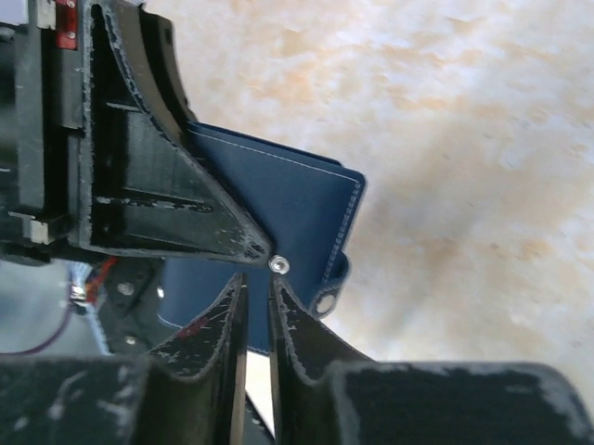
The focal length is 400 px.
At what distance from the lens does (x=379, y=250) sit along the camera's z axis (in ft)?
0.901

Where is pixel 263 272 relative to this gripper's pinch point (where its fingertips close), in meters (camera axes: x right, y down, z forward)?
(-0.002, 0.002, 0.039)

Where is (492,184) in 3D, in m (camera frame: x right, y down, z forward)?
(0.114, -0.022, 0.244)

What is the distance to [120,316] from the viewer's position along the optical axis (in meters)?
0.413

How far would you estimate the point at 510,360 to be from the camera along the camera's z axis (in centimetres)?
22.0

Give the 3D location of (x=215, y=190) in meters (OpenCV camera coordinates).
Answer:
(-0.035, -0.014, 0.170)

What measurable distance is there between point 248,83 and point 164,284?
25.0 cm

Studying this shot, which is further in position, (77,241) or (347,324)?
(347,324)

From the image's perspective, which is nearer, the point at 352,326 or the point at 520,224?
the point at 520,224

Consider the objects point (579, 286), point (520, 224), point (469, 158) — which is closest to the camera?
point (579, 286)

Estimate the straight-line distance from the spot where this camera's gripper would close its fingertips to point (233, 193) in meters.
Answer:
0.048

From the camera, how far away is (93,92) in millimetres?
146

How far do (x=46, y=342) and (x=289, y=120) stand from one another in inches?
16.54

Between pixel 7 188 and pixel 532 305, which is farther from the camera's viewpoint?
pixel 7 188

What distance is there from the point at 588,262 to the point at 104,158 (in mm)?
236

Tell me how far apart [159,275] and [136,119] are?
0.878 ft

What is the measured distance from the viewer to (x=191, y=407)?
0.046 meters

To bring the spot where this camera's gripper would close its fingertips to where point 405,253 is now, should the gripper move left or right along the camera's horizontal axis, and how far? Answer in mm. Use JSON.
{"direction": "right", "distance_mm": 84}

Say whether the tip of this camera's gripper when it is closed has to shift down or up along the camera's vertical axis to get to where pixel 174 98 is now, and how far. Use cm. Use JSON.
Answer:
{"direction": "up", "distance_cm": 7.8}

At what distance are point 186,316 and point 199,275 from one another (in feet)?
0.078

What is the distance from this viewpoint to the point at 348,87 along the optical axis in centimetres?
31.8

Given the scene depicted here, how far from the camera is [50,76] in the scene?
14.4 cm

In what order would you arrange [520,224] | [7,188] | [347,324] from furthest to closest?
[7,188]
[347,324]
[520,224]

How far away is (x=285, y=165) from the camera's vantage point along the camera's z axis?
6.80 inches

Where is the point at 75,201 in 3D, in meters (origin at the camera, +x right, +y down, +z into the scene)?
(-0.092, -0.009, 0.160)

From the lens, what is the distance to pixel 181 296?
19.6 centimetres

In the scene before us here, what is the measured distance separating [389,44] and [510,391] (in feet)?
1.025
